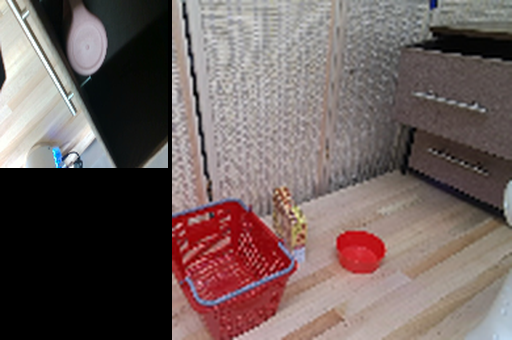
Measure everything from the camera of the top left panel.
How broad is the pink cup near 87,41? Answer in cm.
roughly 6.8 centimeters
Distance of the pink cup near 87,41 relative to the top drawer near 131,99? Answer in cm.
roughly 15.6 centimeters
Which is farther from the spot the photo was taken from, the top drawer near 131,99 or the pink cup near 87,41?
the top drawer
